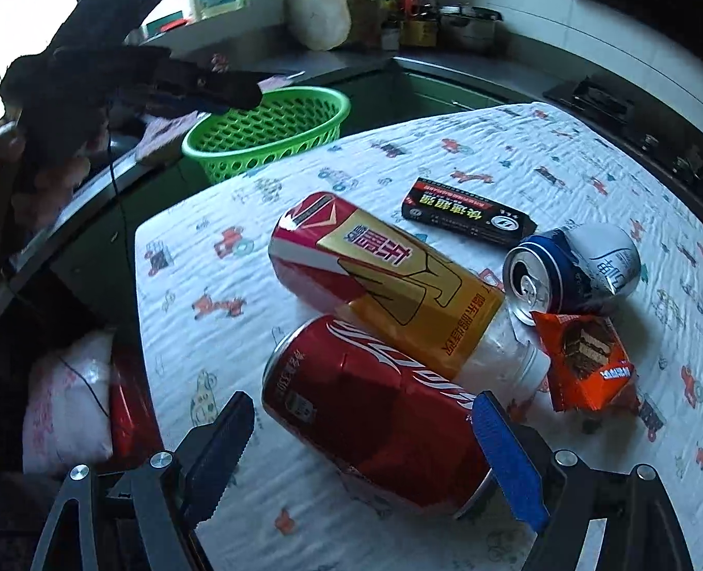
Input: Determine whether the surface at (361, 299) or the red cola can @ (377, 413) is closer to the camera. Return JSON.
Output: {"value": "red cola can @ (377, 413)"}
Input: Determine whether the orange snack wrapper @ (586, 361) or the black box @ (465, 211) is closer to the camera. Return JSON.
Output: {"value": "orange snack wrapper"}
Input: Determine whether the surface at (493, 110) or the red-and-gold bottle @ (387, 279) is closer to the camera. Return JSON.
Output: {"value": "red-and-gold bottle @ (387, 279)"}
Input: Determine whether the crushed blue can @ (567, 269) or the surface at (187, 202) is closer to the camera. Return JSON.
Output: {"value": "crushed blue can @ (567, 269)"}
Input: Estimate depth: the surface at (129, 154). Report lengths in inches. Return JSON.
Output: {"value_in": 19.8}
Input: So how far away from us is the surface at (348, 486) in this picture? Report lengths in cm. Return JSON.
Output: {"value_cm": 15.4}
